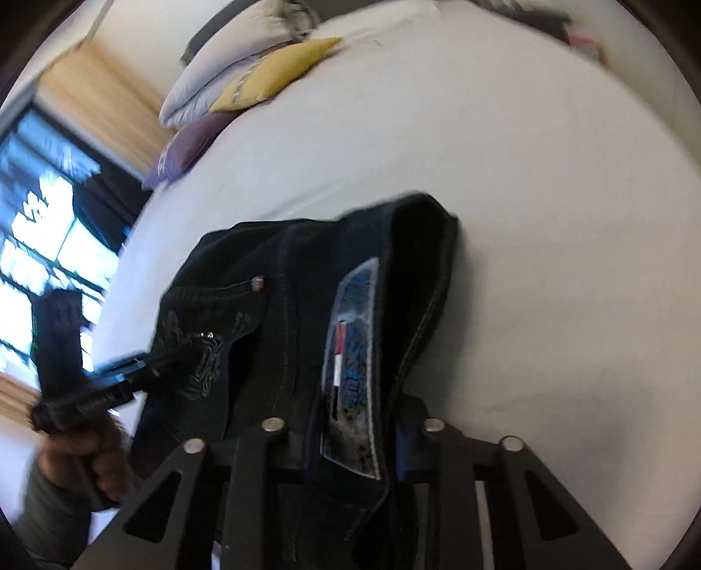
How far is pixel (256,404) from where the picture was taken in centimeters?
The distance from the camera to pixel (256,404) is 15.6 cm.
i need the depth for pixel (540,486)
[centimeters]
Measured from the camera, pixel (540,486) is 4.7 cm away.
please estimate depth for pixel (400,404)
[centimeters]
Measured from the camera, pixel (400,404) is 9.2 cm away.
